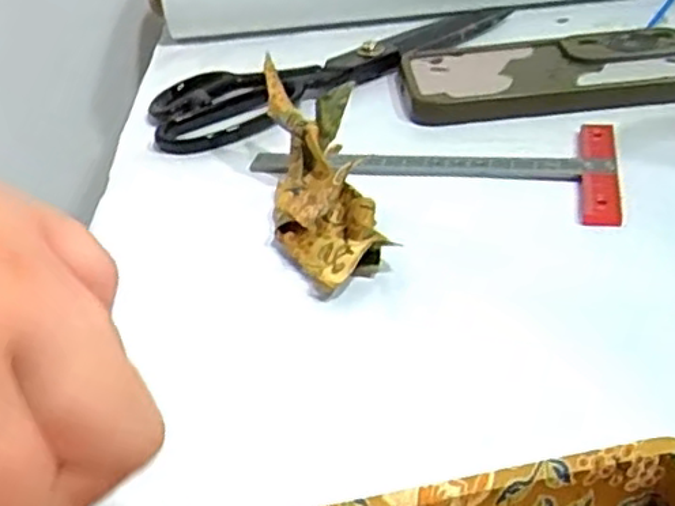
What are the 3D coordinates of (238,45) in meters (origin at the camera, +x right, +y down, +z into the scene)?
(-0.068, -0.144, 0.573)

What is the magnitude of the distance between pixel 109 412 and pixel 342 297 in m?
0.15

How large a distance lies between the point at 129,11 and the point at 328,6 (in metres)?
0.15

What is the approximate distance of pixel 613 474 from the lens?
19.9cm

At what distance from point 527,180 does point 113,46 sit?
1.227ft

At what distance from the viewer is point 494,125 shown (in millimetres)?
427

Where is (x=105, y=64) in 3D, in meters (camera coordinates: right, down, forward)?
(-0.178, -0.144, 0.633)

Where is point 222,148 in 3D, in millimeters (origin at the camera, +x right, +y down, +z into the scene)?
(-60, -54, 429)

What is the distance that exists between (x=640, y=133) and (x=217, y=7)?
29.1cm

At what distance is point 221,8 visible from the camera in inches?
21.69

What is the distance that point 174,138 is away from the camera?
1.413 ft

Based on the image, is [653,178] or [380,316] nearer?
[380,316]

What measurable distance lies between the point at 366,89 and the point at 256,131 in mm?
84

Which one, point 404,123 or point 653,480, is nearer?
point 653,480

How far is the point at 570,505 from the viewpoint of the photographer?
202 millimetres

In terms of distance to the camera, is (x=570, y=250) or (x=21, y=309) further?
(x=570, y=250)

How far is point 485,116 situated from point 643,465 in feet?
0.85

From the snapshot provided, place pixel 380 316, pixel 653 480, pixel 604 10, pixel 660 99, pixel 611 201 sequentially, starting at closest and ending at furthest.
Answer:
pixel 653 480 < pixel 380 316 < pixel 611 201 < pixel 660 99 < pixel 604 10

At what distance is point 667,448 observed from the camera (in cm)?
20.1

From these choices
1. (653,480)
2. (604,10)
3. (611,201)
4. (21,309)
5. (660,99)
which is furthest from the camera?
(604,10)

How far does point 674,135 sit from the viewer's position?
39.4cm

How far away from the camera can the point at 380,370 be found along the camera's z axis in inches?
12.02

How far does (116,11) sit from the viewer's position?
0.59m
